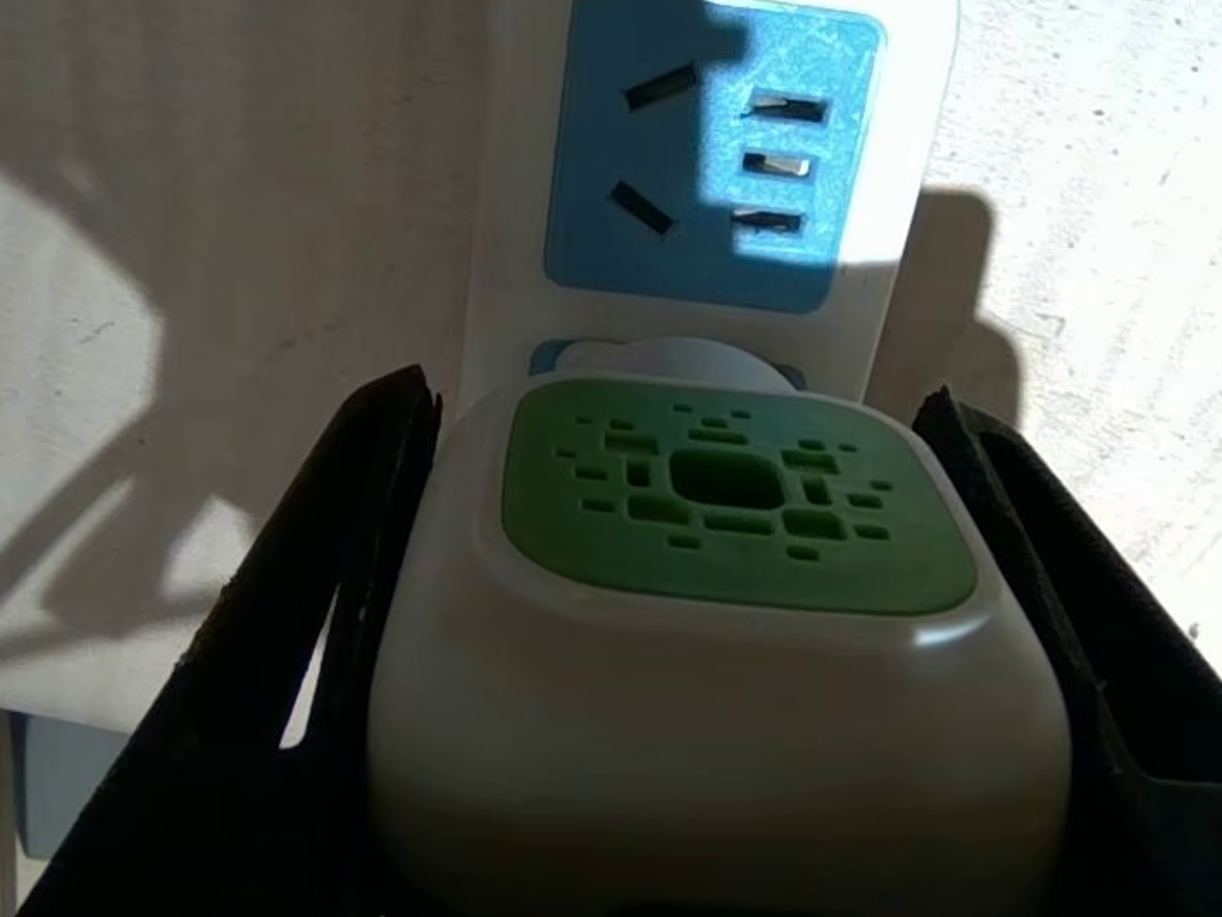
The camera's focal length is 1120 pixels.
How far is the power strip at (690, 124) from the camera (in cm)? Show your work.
Real span ~ 4.8 cm
Edge pixels: (491, 108), (929, 144)
Apparent span = sqrt((929 - 491)**2 + (144 - 108)**2) = 439 px
Depth = focal length * real span / apparent span = 1120 * 4.8 / 439 = 12.2 cm
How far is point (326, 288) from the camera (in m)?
0.17
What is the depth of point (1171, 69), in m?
0.15
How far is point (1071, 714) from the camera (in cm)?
8.3
